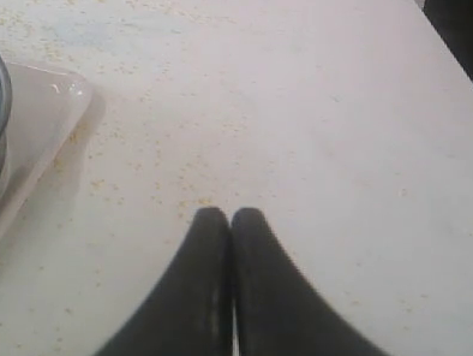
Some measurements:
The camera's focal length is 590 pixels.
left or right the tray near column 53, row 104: left
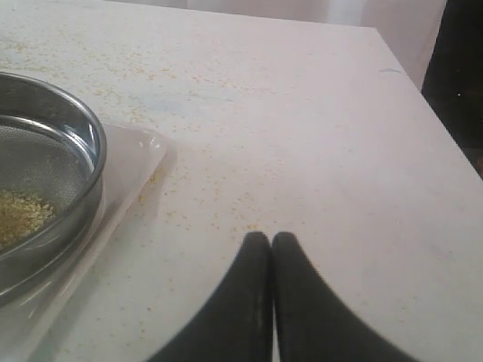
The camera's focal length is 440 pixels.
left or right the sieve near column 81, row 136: left
